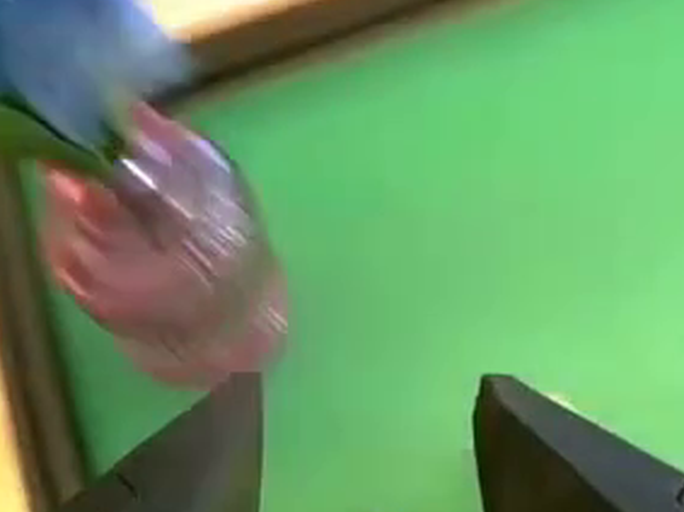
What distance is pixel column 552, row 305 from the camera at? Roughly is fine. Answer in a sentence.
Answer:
From the lens, pixel column 552, row 305 is about 30 centimetres away.
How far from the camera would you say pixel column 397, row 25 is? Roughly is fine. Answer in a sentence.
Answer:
Seen from the camera, pixel column 397, row 25 lies at a depth of 35 centimetres.
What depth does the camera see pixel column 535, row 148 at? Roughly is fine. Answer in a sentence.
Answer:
Pixel column 535, row 148 lies at roughly 32 centimetres from the camera.
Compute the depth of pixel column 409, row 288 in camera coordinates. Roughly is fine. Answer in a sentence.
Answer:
Relative to the camera, pixel column 409, row 288 sits at a depth of 30 centimetres.
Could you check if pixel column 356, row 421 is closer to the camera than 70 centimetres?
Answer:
Yes
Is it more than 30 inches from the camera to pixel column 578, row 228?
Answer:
No
